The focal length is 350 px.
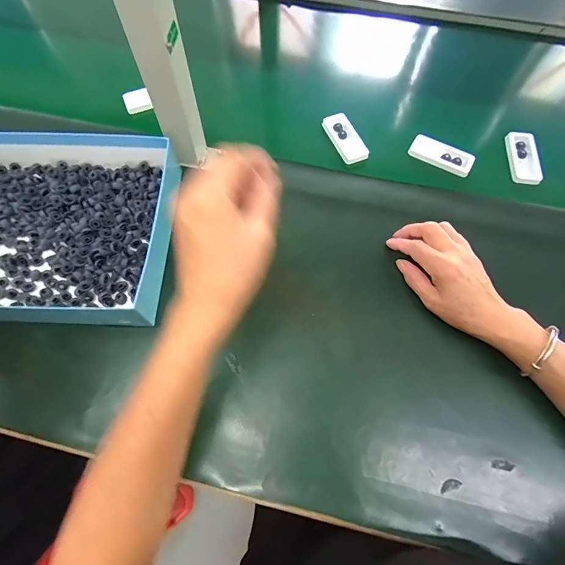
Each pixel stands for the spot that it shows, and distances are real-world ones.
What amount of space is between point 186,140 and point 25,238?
0.229m

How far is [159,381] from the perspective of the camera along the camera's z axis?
0.775 feet

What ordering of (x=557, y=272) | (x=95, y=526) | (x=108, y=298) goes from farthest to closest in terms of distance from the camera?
(x=557, y=272)
(x=108, y=298)
(x=95, y=526)

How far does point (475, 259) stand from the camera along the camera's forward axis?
1.202 ft

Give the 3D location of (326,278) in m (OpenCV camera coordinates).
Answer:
(0.059, -0.005, 0.470)

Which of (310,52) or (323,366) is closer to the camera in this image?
(323,366)

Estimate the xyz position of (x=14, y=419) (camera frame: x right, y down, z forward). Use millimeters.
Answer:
(-260, 133, 334)

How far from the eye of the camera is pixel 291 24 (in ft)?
7.239

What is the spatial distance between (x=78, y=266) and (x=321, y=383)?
33.5 centimetres

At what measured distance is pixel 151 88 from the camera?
37.4cm

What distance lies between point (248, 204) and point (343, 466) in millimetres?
344

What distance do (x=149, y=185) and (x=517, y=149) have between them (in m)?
0.513

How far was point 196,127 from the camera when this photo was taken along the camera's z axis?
440 millimetres

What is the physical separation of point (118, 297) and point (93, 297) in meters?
0.027

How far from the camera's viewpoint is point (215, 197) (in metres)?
0.231

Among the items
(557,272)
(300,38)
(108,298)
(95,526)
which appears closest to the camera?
(95,526)

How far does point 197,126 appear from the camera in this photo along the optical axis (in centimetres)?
44.3

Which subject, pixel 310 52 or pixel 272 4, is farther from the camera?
pixel 310 52

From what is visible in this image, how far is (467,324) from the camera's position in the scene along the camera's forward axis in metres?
0.355

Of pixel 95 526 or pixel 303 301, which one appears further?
pixel 303 301

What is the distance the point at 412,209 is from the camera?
0.447 m

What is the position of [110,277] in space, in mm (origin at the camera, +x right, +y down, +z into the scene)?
(-196, -6, 394)

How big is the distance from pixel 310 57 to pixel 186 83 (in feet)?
8.190
